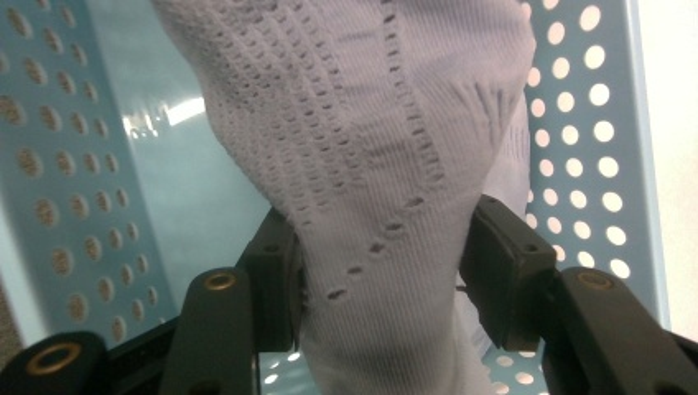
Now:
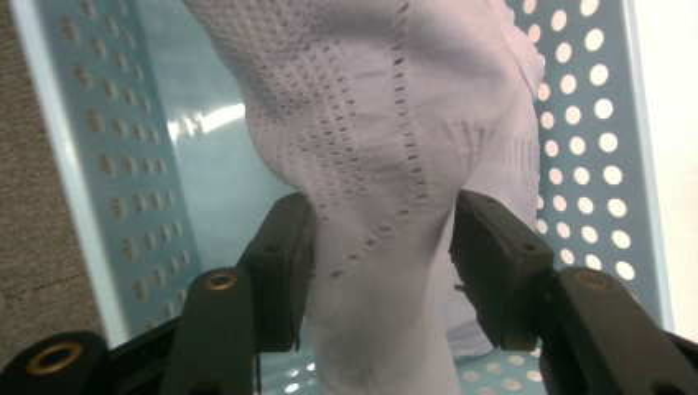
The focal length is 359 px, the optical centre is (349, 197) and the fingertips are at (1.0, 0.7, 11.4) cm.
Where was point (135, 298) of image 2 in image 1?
[71, 316]
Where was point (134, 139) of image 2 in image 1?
[73, 132]
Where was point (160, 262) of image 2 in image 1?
[109, 272]
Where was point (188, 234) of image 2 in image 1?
[148, 238]
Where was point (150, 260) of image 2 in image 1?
[95, 271]
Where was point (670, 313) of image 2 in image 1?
[667, 312]
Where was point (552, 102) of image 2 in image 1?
[543, 88]
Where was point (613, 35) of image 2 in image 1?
[611, 13]
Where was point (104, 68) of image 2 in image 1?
[29, 48]
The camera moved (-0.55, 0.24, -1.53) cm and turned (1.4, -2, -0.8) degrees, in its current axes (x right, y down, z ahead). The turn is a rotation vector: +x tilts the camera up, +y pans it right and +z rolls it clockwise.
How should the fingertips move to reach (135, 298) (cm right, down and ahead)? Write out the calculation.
Match in image 1: (71, 316)
Lens distortion: small
Corrected for the turn = (71, 316) rotated by (-1.4, 2, 0.8) degrees = (87, 319)
Shift in x = 87 − 135 = -48 px
Pixels from centre = 87 − 349 = -262 px
Depth = (focal length × move right − pixels from centre × move ahead) ÷ shift = (359 × (-0.55) − (-262) × (-1.53)) ÷ (-48) = (-197.45 − 400.86) ÷ (-48) = -598.31 ÷ (-48) = 12.5 cm
Right of the camera = (x − centre x) × depth ÷ focal length = (135 − 349) × 12.5 ÷ 359 = -7.5 cm
Down from the camera = (y − centre y) × depth ÷ focal length = (298 − 197) × 12.5 ÷ 359 = 3.5 cm
From the fingertips = (right, down, depth) − fingertips = (-7.5, 3.5, 12.5) − (1.0, 0.7, 11.4) = (-8.5, 2.8, 1.1) cm
Between the fingers? no
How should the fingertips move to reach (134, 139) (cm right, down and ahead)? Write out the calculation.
Match in image 1: (73, 132)
Lens distortion: small
Corrected for the turn = (73, 132) rotated by (-1.4, 2, 0.8) degrees = (94, 139)
Shift in x = 94 − 134 = -40 px
Pixels from centre = 94 − 349 = -255 px
Depth = (focal length × move right − pixels from centre × move ahead) ÷ shift = (359 × (-0.55) − (-255) × (-1.53)) ÷ (-40) = (-197.45 − 390.15) ÷ (-40) = -587.6 ÷ (-40) = 14.7 cm
Right of the camera = (x − centre x) × depth ÷ focal length = (134 − 349) × 14.7 ÷ 359 = -8.8 cm
Down from the camera = (y − centre y) × depth ÷ focal length = (139 − 197) × 14.7 ÷ 359 = -2.4 cm
From the fingertips = (right, down, depth) − fingertips = (-8.8, -2.4, 14.7) − (1.0, 0.7, 11.4) = (-9.8, -3.1, 3.3) cm
Between the fingers? no
